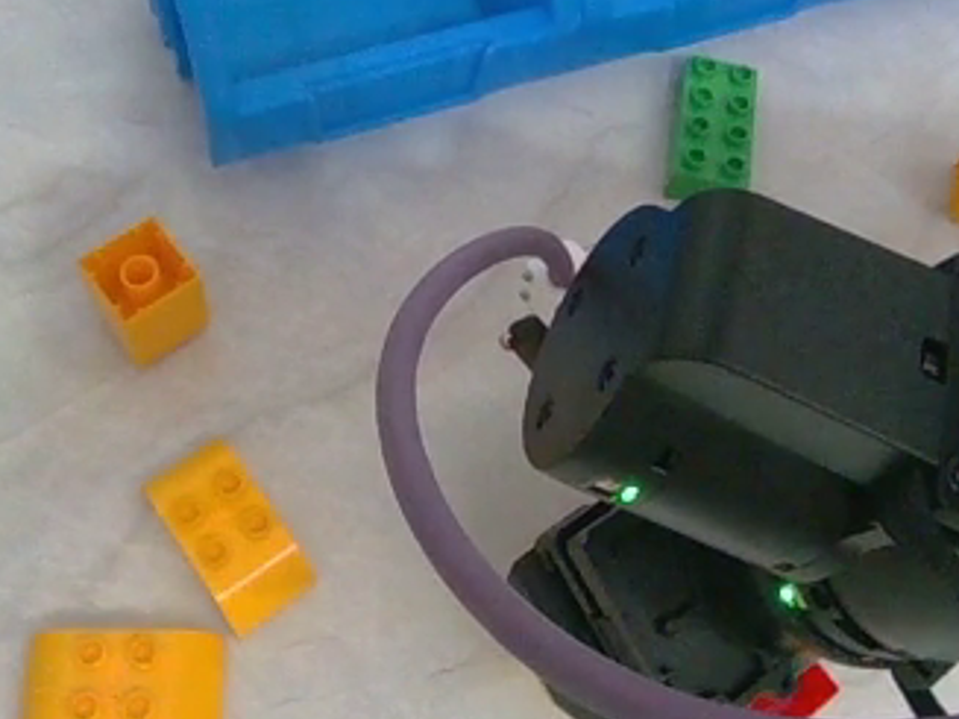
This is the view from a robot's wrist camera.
Question: Tap the yellow lego at pixel (227, 526) on its side nearest the green lego at pixel (714, 130). Does it scoot right or left as the camera sees it?
Answer: left

Question: If the wrist turned the camera toward the yellow lego at pixel (227, 526), would it be turning right or left?
Answer: left

